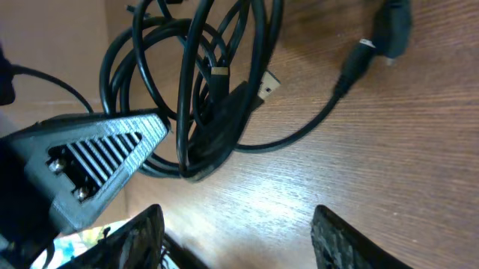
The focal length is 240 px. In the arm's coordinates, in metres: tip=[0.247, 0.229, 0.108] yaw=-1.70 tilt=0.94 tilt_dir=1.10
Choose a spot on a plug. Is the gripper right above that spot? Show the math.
Plug: pixel (393, 18)
Going straight down, the gripper lands at: (376, 167)
Gap right in the image: about 0.003 m
Gap up in the image: about 0.097 m
Image right, in the arm's axes = (cos(yaw), sin(yaw)) = (cos(-1.70), sin(-1.70)) = (-0.129, -0.992)
Image up, in the arm's axes = (-sin(yaw), cos(yaw)) = (0.992, -0.129)
Move = gap right * image right + gap up * image up = 0.003 * (-0.129, -0.992) + 0.097 * (0.992, -0.129) = (0.096, -0.015) m
Goal = tip + move = (0.247, 0.229) + (0.096, -0.015) = (0.343, 0.214) m
Length of the move = sqrt(0.096^2 + (-0.015)^2) = 0.097 m
Lined up (within 0.02 m)? 0.097 >= 0.02, so no
